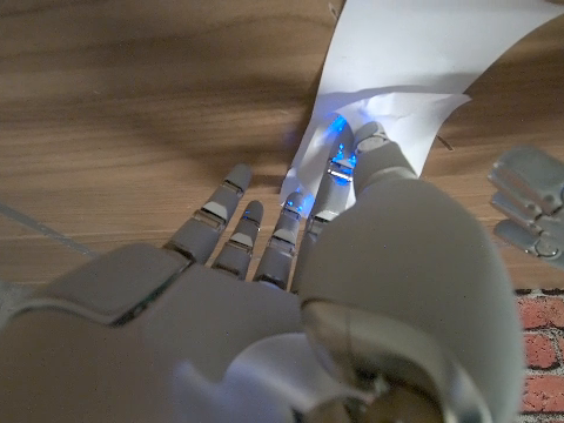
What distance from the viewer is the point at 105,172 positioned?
8.06 inches

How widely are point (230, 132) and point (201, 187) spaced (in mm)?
68

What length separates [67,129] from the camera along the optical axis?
0.557 ft

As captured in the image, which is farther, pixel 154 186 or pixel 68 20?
pixel 154 186

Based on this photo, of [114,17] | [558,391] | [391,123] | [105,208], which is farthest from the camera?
[558,391]

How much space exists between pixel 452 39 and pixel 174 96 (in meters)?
0.143

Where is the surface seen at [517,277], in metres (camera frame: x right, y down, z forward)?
(0.440, 0.115, 0.468)

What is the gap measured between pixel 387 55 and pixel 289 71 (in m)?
0.048

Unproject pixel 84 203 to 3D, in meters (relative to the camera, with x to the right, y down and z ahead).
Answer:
(-0.178, -0.006, 0.242)

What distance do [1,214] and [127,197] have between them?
0.134 metres

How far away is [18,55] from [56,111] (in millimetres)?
31

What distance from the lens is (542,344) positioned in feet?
1.651

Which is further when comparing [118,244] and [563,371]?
[563,371]

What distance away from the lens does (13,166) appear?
199 millimetres

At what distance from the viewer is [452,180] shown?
0.702ft

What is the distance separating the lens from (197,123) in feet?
0.541

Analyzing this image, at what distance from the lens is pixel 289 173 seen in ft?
0.605

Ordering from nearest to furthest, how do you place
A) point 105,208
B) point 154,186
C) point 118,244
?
point 154,186 → point 105,208 → point 118,244

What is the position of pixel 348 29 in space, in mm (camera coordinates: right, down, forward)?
(30, -75, 119)

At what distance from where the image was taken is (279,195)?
0.761 ft

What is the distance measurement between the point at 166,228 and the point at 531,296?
731mm

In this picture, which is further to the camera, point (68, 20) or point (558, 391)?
point (558, 391)

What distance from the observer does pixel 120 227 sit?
0.283 m
